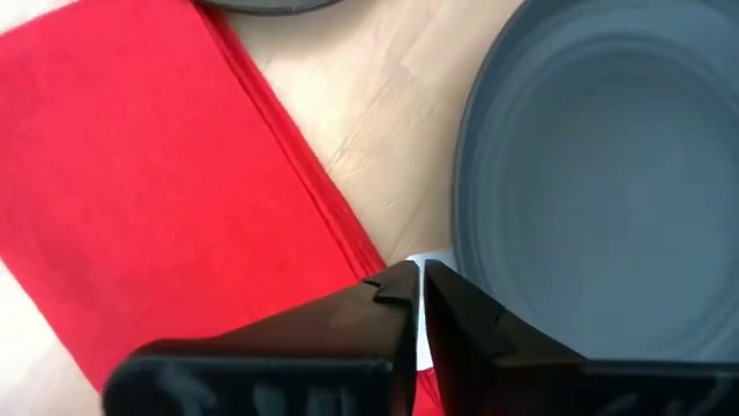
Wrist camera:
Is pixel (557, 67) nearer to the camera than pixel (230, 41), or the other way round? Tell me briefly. Pixel (230, 41).
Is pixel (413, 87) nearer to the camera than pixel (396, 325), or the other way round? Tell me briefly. Pixel (396, 325).
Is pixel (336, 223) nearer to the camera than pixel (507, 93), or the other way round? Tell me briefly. Pixel (336, 223).
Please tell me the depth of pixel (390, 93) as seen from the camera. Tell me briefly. It's about 0.178 m away.
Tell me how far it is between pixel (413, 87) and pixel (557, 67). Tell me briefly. Straight line: 0.077 m.
